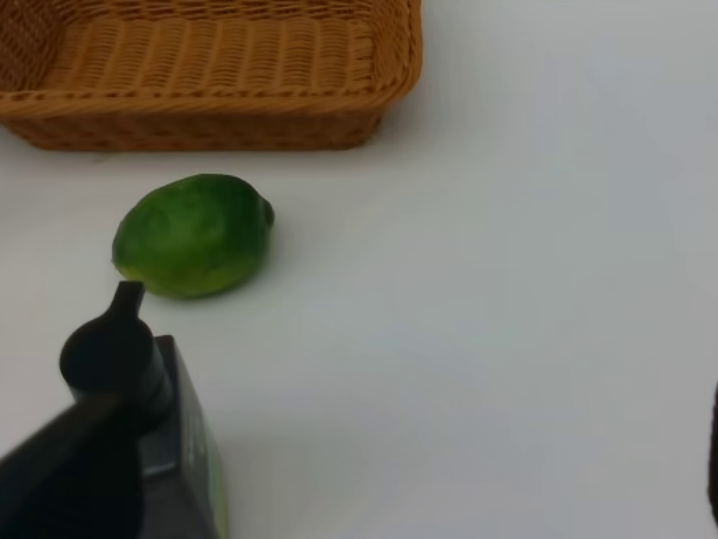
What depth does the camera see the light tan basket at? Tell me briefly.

Close to 25.4 inches.

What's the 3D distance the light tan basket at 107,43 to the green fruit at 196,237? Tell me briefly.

10.8 inches or so.

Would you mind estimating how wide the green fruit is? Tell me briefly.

Roughly 3.2 inches.

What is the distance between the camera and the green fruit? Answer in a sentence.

I'd say 17.4 inches.

